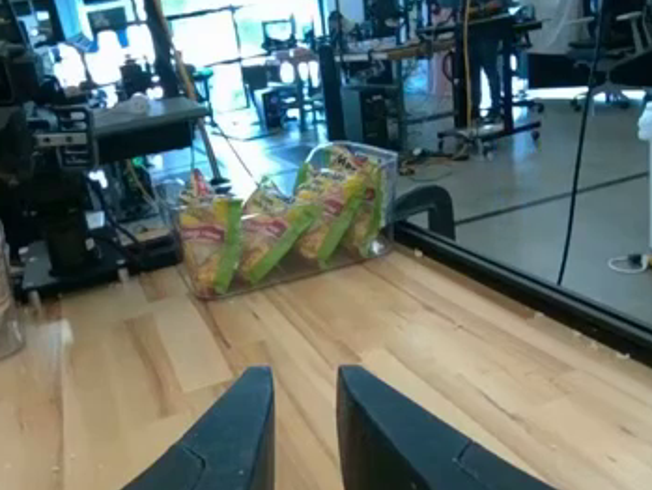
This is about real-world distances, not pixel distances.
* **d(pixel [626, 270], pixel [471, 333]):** 2.50 m
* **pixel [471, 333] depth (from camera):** 0.50 m
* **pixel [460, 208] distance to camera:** 3.79 m
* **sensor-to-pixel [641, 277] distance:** 2.63 m
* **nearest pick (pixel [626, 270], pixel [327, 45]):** pixel [626, 270]
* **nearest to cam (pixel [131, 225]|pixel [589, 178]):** pixel [131, 225]
